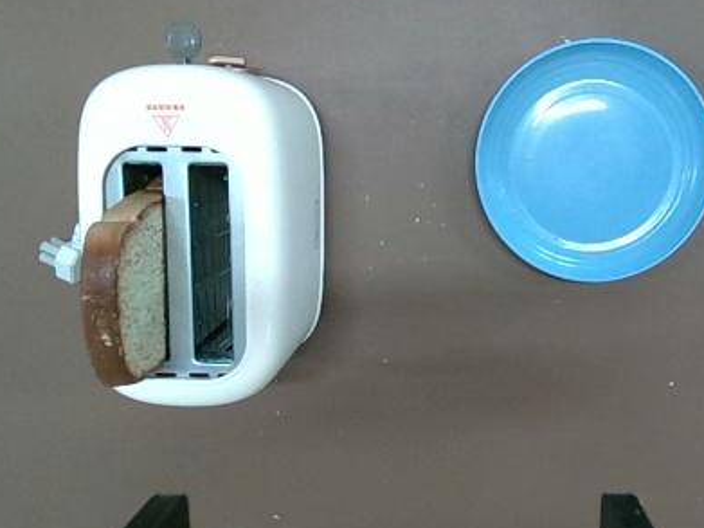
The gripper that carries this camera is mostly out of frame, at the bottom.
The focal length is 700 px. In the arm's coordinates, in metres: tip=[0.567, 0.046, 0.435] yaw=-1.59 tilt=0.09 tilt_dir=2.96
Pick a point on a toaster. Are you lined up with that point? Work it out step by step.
Toaster: pixel (229, 139)
Going straight down, the gripper lands at: (436, 229)
Offset right in the picture ≈ -0.123 m
Offset up in the picture ≈ 0.083 m
Picture right, in the arm's axes = (cos(yaw), sin(yaw)) = (cos(-1.59), sin(-1.59)) = (-0.019, -1.000)
Picture up, in the arm's axes = (-sin(yaw), cos(yaw)) = (1.000, -0.019)
Move = offset right * picture right + offset up * picture up = -0.123 * (-0.019, -1.000) + 0.083 * (1.000, -0.019) = (0.085, 0.121) m
Goal = tip + move = (0.567, 0.046) + (0.085, 0.121) = (0.652, 0.167) m
Length of the move = sqrt(0.085^2 + 0.121^2) = 0.148 m
Lined up (within 0.02 m)? 0.148 >= 0.02, so no
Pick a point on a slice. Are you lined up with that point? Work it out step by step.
Slice: pixel (125, 273)
Going straight down, the gripper lands at: (436, 229)
Offset right in the picture ≈ -0.166 m
Offset up in the picture ≈ 0.013 m, ignoring height (the point only appears below the landing spot because of the viewpoint)
Picture right, in the arm's axes = (cos(yaw), sin(yaw)) = (cos(-1.59), sin(-1.59)) = (-0.019, -1.000)
Picture up, in the arm's axes = (-sin(yaw), cos(yaw)) = (1.000, -0.019)
Move = offset right * picture right + offset up * picture up = -0.166 * (-0.019, -1.000) + 0.013 * (1.000, -0.019) = (0.016, 0.166) m
Goal = tip + move = (0.567, 0.046) + (0.016, 0.166) = (0.583, 0.212) m
Length of the move = sqrt(0.016^2 + 0.166^2) = 0.167 m
Lined up (within 0.02 m)? 0.167 >= 0.02, so no
